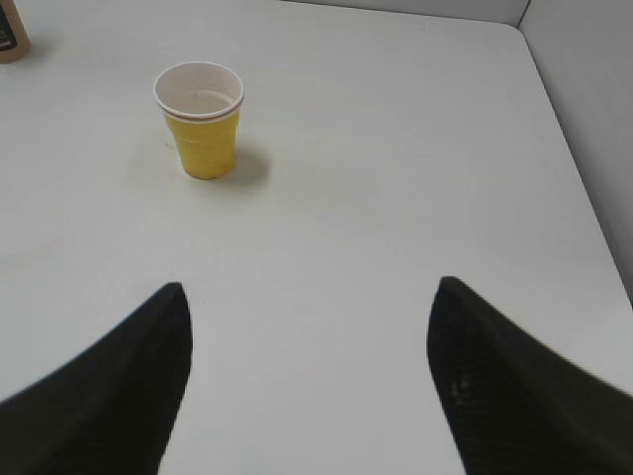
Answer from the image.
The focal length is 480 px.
[request] how much left or right till im lined up with the cup
In cm, please. Format: JSON Count right as positive.
[reply] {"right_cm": -9.2}
[request] Still short of the cup after the jaws advance 51 centimetres straight ahead? Format: JSON
[reply] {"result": false}
